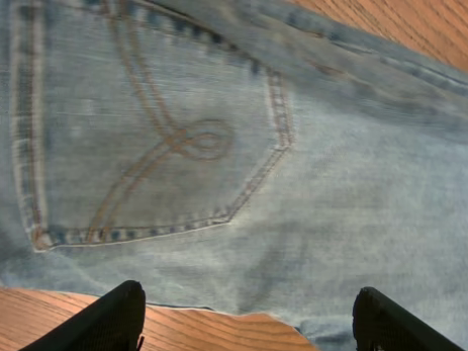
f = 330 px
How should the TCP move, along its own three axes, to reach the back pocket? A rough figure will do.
6 cm left, 1 cm up and 13 cm forward.
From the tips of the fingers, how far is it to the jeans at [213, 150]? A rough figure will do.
14 cm.
